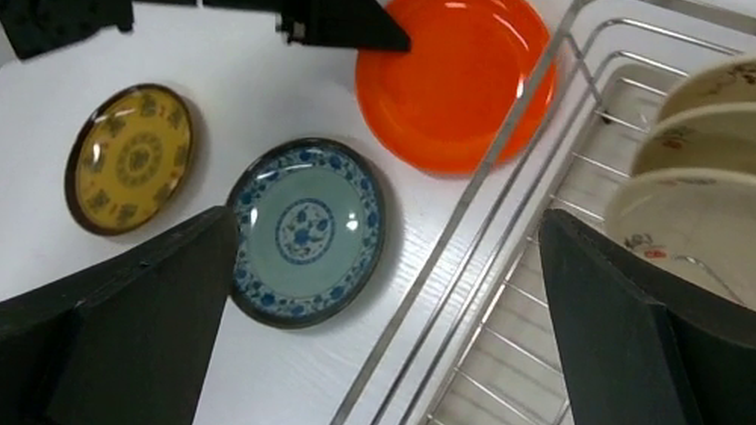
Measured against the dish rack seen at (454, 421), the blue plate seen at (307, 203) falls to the left in the image.
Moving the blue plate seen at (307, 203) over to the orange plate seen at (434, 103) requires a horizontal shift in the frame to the right.
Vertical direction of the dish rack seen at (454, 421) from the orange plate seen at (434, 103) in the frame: down
